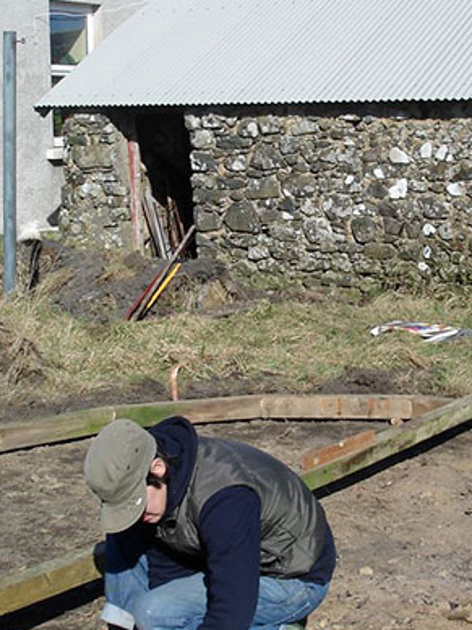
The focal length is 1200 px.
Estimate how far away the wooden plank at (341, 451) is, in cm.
616.4
